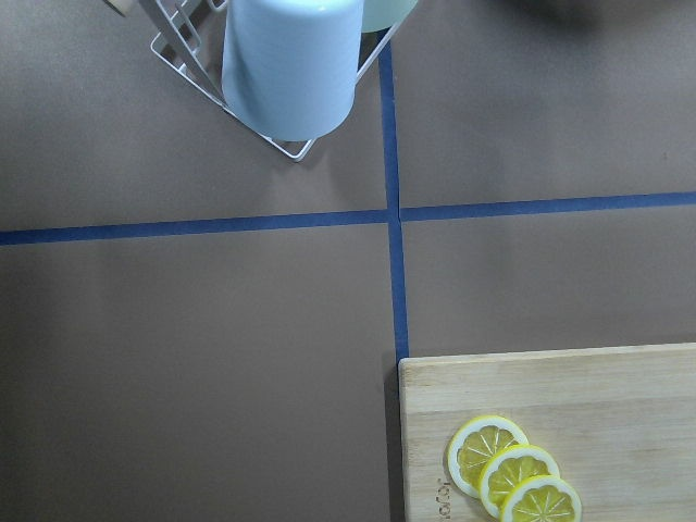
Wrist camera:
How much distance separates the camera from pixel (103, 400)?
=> Close to 368 millimeters.
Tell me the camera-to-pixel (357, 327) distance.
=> Looks like 373 millimeters.
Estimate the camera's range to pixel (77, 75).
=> 370 millimeters.
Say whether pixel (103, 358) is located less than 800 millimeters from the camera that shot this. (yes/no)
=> Yes.
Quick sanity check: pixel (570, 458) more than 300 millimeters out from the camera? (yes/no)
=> Yes.
